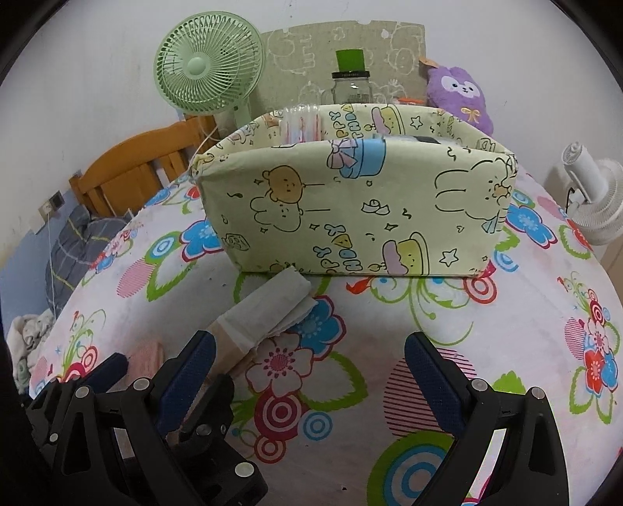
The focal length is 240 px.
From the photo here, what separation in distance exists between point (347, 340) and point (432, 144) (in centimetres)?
11.7

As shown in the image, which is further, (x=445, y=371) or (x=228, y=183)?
(x=228, y=183)

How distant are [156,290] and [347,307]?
0.173 m

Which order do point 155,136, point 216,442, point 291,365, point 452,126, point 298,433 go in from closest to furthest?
point 216,442
point 298,433
point 291,365
point 452,126
point 155,136

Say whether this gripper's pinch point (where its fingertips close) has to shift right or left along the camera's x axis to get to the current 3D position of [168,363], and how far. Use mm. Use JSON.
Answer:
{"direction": "left", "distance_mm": 57}

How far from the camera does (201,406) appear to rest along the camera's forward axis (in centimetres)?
9.0

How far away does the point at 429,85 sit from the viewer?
0.346 m

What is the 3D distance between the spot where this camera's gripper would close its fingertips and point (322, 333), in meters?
0.016

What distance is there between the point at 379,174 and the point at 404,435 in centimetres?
13.1

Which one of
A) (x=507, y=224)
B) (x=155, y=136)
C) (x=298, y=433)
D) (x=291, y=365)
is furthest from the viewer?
(x=155, y=136)

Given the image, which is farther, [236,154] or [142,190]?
[142,190]

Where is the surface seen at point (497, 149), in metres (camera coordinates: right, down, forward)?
(0.112, -0.070, 0.097)

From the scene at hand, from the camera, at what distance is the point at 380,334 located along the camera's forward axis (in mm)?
136

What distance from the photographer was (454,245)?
130 mm

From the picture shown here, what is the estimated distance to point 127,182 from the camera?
0.675 meters

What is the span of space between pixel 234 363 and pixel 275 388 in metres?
0.029

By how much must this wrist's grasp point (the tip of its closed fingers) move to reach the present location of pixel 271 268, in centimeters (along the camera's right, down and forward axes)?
(-2.9, -3.5, 4.4)

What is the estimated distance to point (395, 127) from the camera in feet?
0.665

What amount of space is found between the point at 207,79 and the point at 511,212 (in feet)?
1.560

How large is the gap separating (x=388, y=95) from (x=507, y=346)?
0.556m

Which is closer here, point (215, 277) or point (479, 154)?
point (479, 154)

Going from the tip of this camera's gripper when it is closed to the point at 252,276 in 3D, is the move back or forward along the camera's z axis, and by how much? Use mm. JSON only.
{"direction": "forward", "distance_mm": 58}

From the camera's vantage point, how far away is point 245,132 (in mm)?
176

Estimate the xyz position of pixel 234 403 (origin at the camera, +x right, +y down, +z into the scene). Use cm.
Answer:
(-4.3, 7.8, 11.7)

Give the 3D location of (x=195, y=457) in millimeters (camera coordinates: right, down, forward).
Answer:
(-43, 72, 62)

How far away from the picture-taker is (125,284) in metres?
0.206

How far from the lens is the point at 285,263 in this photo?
0.165 meters
